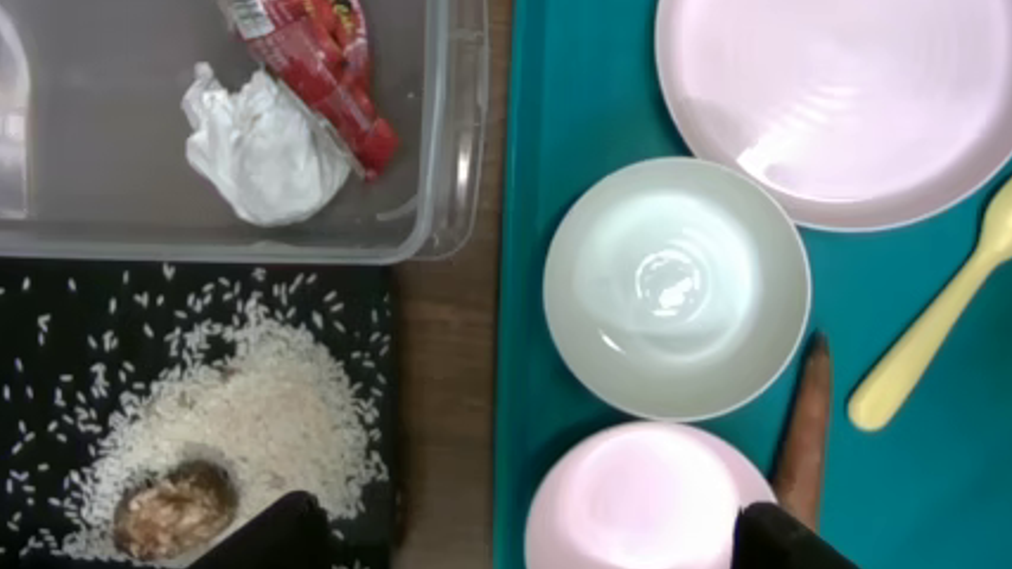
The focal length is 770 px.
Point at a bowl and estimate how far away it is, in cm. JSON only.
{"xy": [676, 283], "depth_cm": 38.3}
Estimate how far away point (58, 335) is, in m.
0.42
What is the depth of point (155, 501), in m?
0.40
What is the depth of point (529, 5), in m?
0.39
